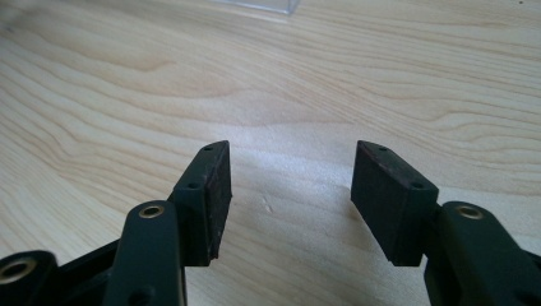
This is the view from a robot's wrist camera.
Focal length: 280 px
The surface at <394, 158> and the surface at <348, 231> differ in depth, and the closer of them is the surface at <394, 158>.
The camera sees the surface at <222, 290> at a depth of 4 inches.
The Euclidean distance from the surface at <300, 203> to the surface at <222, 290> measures 2 inches.
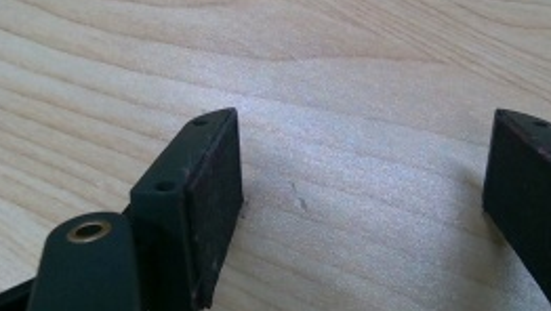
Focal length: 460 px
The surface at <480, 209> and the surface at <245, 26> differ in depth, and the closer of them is the surface at <480, 209>.
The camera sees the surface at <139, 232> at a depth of 3 inches.
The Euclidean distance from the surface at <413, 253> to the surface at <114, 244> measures 3 inches.
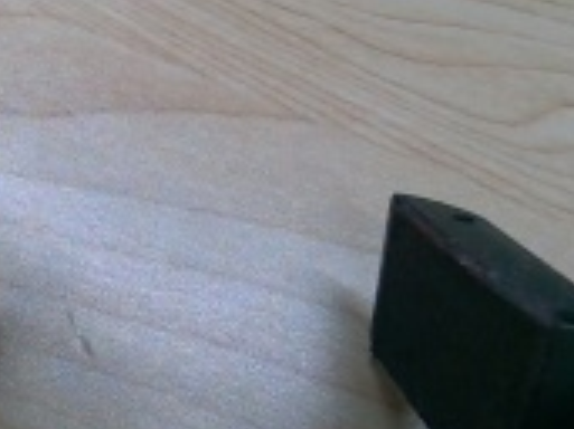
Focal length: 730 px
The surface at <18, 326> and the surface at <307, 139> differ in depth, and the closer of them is the surface at <18, 326>.
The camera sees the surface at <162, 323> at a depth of 4 inches.
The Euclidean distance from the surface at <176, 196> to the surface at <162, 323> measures 1 inch.
